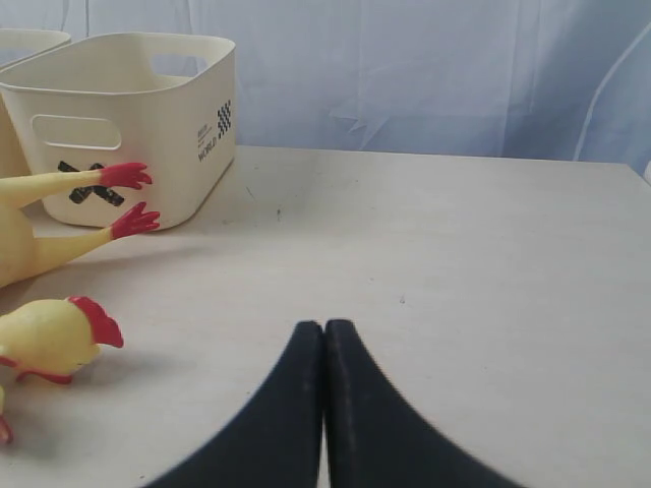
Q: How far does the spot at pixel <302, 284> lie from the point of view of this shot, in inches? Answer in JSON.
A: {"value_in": 16.8}
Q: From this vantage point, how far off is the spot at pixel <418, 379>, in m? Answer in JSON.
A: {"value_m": 0.341}
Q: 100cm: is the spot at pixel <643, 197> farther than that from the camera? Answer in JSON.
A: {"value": false}
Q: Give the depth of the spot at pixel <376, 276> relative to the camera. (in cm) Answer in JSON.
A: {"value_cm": 43.7}
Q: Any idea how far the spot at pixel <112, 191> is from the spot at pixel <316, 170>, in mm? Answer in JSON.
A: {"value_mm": 244}
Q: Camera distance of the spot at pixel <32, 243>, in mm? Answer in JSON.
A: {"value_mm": 408}
